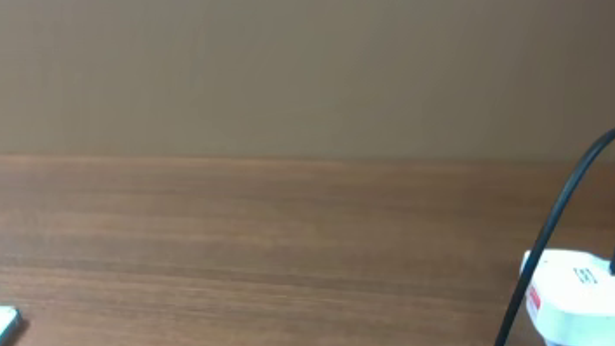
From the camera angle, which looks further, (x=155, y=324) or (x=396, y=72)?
(x=396, y=72)

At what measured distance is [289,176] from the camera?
600 millimetres

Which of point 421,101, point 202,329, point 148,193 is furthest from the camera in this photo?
point 421,101

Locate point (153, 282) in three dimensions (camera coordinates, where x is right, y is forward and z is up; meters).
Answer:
(-0.121, 0.429, -0.086)

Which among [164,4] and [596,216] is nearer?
[596,216]

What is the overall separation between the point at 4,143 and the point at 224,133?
0.282 meters

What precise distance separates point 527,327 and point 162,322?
24.4cm

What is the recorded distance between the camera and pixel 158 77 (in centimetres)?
60.8

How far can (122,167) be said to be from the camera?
2.035 feet

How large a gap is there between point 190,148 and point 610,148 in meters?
0.445

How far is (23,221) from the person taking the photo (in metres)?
0.512

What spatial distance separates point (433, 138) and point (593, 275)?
0.988 feet

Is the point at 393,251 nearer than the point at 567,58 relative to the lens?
Yes

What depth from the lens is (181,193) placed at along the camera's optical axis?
56.2cm

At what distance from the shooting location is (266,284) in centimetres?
42.9

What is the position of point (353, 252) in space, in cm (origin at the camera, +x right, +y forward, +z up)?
(3.5, 46.9, -6.5)

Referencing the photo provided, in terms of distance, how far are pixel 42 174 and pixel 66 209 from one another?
101mm

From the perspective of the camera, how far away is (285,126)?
62.8cm

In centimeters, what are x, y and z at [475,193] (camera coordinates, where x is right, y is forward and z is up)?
(15.6, 56.4, -2.0)

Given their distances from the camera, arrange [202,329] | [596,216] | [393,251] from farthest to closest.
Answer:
[596,216] → [393,251] → [202,329]

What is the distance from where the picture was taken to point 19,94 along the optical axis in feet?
2.043

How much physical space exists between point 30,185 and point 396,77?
16.13 inches

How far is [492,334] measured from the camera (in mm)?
384
